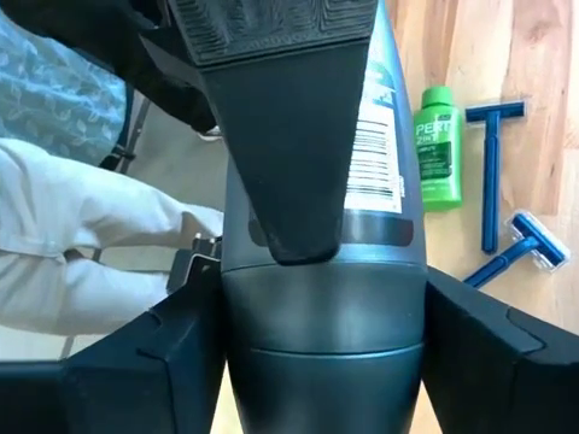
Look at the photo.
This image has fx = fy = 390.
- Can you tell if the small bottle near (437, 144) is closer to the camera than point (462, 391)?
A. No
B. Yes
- A.
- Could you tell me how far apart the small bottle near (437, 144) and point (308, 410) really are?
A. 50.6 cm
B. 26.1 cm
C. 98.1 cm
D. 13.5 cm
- B.
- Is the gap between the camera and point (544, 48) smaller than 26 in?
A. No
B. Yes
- B.
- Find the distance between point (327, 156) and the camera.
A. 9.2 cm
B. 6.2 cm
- B.
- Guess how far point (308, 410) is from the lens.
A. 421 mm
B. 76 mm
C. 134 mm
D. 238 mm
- B.
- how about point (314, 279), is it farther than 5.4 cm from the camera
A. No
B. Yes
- B.
